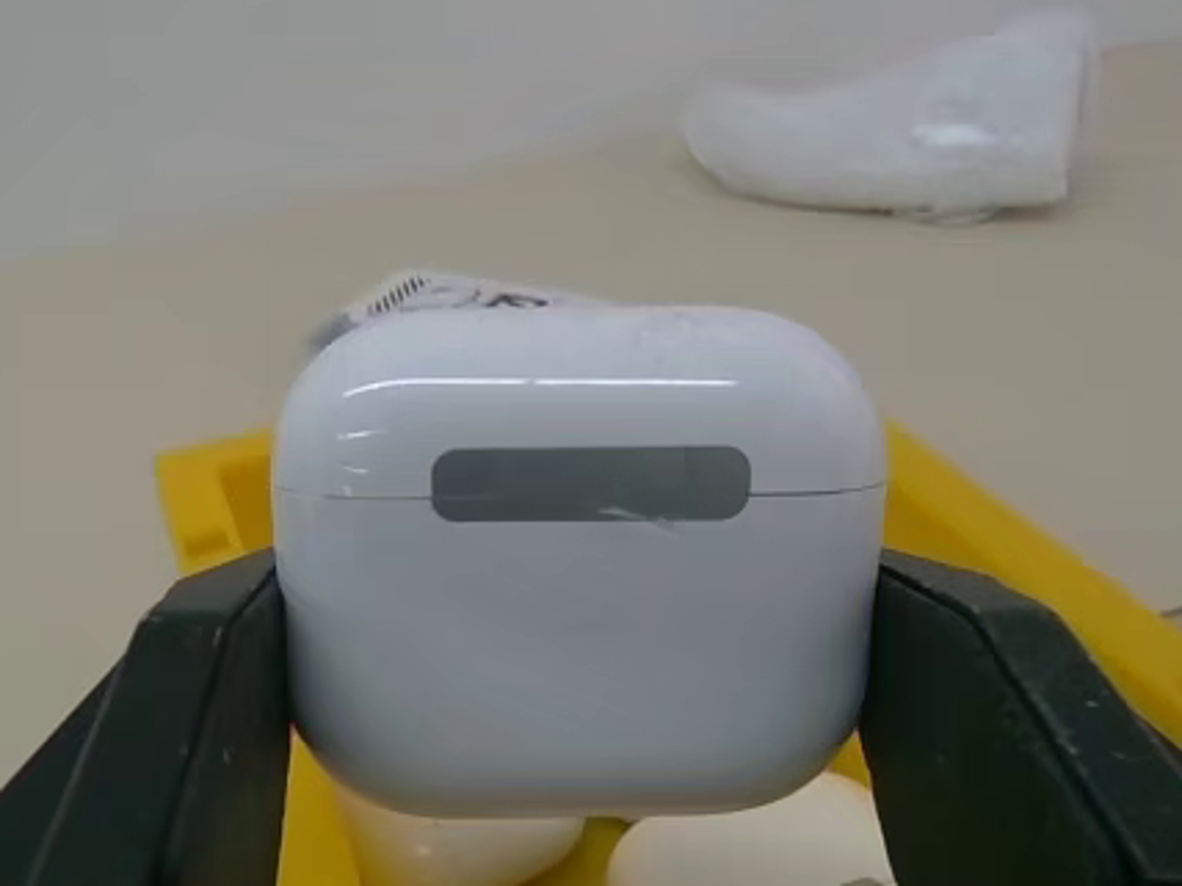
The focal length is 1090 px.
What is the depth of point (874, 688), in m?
0.091
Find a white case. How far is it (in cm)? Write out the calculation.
Position in the image: (578, 536)
Edge pixels: (280, 563), (876, 563)
Size in the image = 876 - 280 = 596 px
Real size ≈ 4.8 cm
Distance from the camera = focal length * real size / size in the image = 1090 * 4.8 / 596 = 8.8 cm
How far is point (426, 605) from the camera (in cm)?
8.5
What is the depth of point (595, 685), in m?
0.087
